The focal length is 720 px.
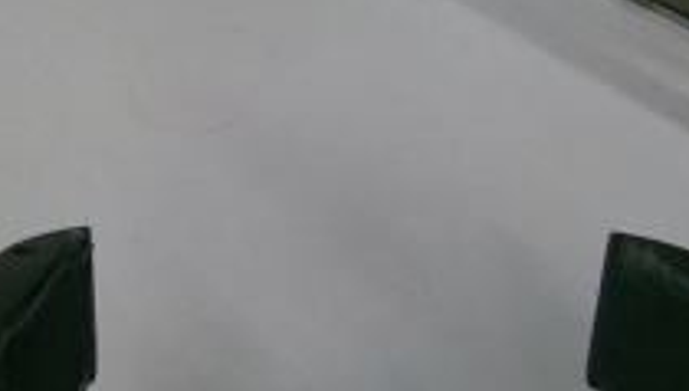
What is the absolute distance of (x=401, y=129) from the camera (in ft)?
0.56

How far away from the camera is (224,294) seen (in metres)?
0.15

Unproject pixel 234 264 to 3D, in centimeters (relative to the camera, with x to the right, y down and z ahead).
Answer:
(-2.4, 1.5, 15.1)

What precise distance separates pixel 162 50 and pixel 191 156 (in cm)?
4.0

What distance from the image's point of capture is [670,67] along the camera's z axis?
7.20 inches

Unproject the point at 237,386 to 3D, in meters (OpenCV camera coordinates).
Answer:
(-0.021, 0.037, 0.135)

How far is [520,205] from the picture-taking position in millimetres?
159

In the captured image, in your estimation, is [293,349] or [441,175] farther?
[441,175]

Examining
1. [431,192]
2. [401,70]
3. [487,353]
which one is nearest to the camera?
[487,353]

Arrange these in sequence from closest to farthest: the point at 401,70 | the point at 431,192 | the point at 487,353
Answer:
the point at 487,353
the point at 431,192
the point at 401,70

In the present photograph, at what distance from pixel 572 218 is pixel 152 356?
0.302 feet

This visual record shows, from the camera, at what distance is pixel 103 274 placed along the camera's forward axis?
0.15m

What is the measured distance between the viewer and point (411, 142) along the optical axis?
170mm

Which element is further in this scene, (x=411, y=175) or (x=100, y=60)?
(x=100, y=60)

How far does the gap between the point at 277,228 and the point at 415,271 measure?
31 mm

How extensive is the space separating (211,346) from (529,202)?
75mm

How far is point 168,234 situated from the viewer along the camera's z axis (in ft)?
0.51

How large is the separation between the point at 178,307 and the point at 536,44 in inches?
4.40

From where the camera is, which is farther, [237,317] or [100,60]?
[100,60]

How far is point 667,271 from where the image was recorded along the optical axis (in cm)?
8.5

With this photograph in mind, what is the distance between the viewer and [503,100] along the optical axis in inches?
6.99

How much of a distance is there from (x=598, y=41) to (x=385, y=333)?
99 millimetres

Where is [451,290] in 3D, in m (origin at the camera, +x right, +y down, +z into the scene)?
(0.021, 0.019, 0.147)
